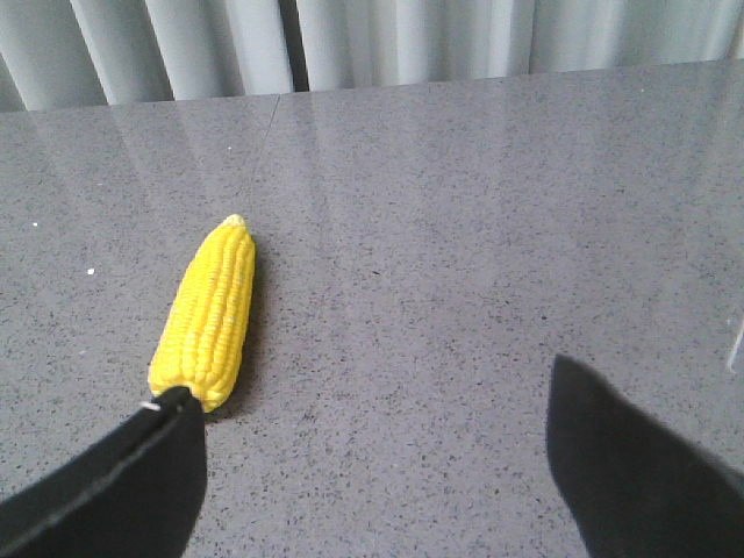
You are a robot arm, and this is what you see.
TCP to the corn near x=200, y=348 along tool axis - 19.2 cm
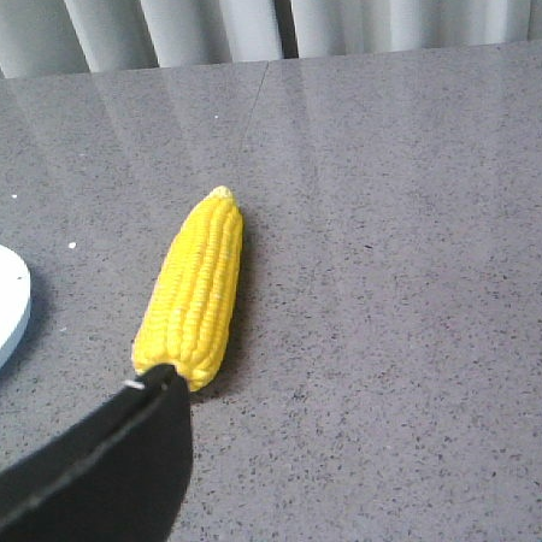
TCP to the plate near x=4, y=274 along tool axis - 29.3 cm
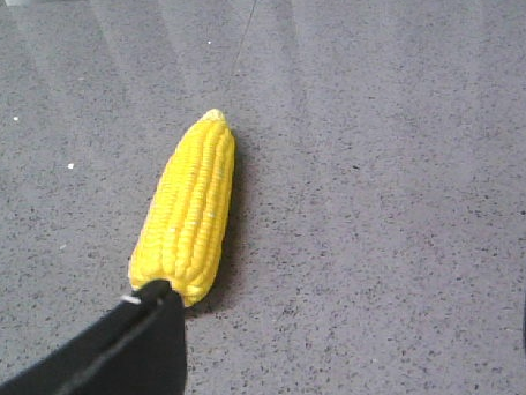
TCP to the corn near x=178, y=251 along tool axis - 18.5 cm
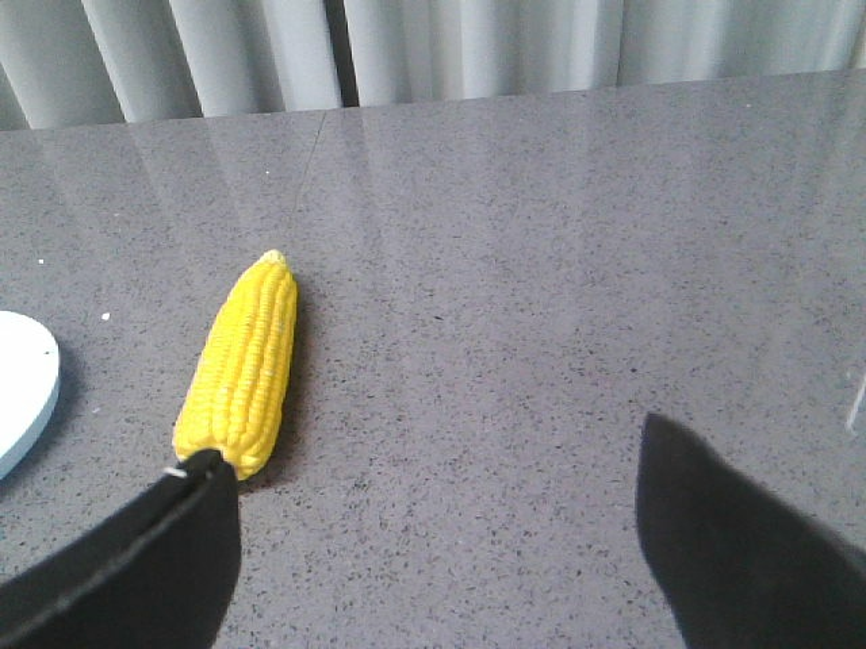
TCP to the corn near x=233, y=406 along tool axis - 19.3 cm
